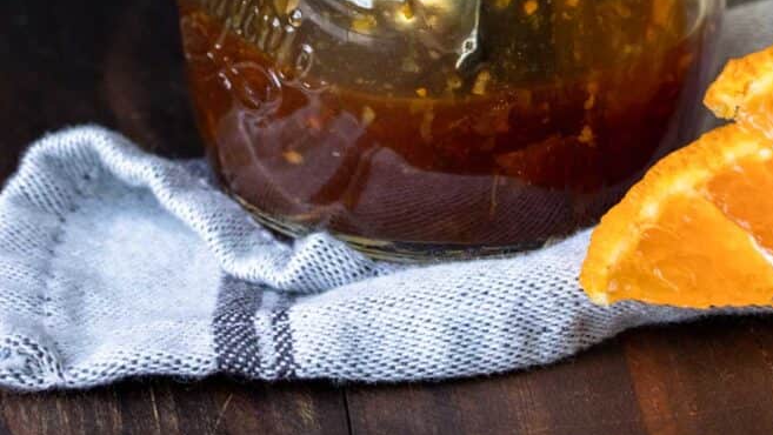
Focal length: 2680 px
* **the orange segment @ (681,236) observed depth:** 430 millimeters
